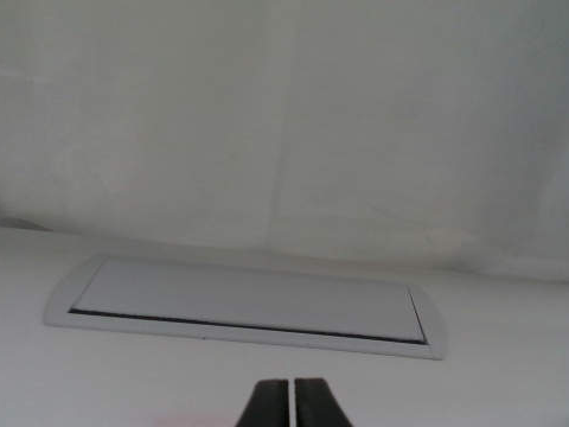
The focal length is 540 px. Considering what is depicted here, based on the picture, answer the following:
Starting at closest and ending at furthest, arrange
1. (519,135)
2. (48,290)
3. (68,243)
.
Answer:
1. (48,290)
2. (519,135)
3. (68,243)

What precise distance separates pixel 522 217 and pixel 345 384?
0.29 m

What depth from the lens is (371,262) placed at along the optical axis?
0.60m

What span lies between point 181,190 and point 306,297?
172 mm

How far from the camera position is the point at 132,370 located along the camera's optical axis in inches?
15.76

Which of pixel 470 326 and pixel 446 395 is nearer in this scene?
pixel 446 395

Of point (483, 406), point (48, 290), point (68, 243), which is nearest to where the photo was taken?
point (483, 406)

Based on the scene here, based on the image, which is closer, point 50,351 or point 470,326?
point 50,351

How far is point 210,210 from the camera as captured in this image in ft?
1.88

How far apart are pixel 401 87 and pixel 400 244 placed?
0.17 metres

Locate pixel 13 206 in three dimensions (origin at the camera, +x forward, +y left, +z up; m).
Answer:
(0.590, 0.289, 0.007)

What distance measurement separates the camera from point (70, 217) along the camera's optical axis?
59.0cm

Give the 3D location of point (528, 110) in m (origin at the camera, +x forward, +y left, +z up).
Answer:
(0.513, -0.236, 0.100)

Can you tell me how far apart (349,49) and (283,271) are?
227 mm

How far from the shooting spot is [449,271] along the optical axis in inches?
23.30

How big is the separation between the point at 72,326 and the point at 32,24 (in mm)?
276

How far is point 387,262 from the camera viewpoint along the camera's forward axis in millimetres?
597

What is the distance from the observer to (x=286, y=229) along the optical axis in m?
0.58

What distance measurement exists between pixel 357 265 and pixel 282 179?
128 millimetres

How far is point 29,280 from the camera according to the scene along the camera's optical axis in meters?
0.50

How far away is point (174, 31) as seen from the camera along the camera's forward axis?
49.1cm

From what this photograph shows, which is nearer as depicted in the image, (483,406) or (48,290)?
(483,406)

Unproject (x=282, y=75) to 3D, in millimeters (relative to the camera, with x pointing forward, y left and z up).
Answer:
(502, 2, 129)
